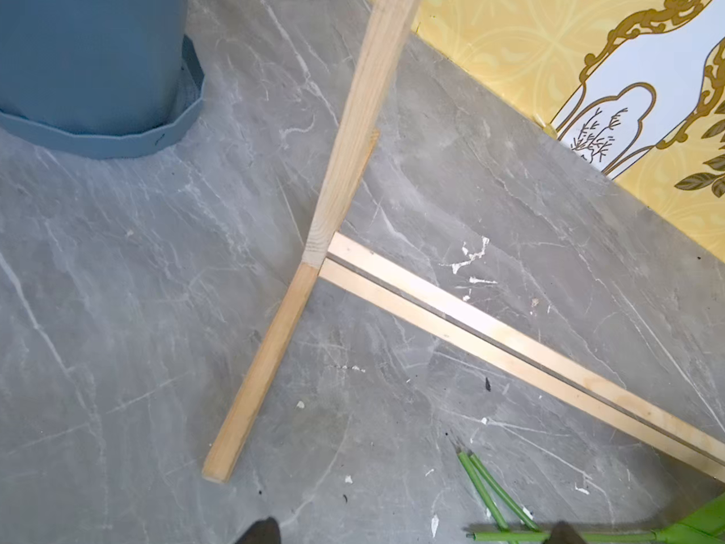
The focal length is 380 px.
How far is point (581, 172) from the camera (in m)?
0.47
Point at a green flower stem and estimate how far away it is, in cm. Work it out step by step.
Position in the image: (516, 509)
Endpoints: (468, 454), (535, 531)
Span in the image = √((535 - 468)² + (531 - 454)²) = 102 px
Real span ≈ 6.6 cm
Distance = focal length · real span / span in the image = 380 · 6.6 / 102 = 24.6 cm
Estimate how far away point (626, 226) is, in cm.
47.0
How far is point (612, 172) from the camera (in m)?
0.53
